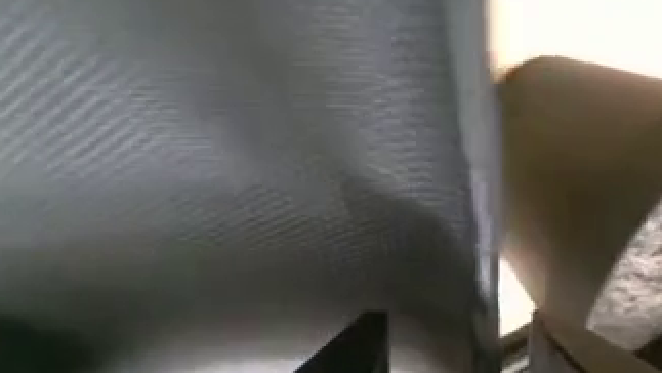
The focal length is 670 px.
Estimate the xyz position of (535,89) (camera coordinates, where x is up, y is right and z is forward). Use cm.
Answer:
(3.8, 8.1, 25.6)

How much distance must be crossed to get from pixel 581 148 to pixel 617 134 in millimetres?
13

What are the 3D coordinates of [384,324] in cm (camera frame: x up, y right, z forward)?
(-2.0, 0.8, 9.7)

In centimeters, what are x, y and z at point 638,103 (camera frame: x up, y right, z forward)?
(2.8, 10.5, 21.9)

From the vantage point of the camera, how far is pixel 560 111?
236mm

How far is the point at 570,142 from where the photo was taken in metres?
0.221

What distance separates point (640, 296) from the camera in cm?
23.6

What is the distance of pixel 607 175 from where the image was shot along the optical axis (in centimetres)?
20.1

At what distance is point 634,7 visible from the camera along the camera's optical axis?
0.292 m

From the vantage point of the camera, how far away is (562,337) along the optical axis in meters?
0.089

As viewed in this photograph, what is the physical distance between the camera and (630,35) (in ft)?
0.986

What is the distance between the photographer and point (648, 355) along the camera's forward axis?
0.268 metres

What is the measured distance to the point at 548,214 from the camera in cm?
21.4
